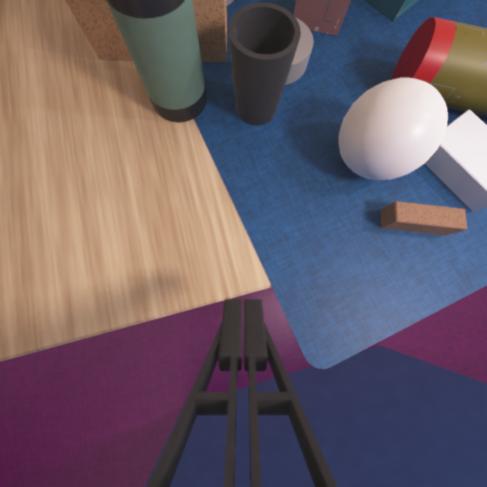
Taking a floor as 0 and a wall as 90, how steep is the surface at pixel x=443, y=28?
2°
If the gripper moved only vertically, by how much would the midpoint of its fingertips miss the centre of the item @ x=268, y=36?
17 cm
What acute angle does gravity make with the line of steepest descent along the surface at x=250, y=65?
4°
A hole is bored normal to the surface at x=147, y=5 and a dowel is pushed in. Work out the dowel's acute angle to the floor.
0°
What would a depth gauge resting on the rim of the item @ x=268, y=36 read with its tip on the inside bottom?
6 cm
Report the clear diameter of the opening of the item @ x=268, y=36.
4 cm
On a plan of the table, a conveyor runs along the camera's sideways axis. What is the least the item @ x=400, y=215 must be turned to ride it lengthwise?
6°
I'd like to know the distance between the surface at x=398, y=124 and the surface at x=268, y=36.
11 cm
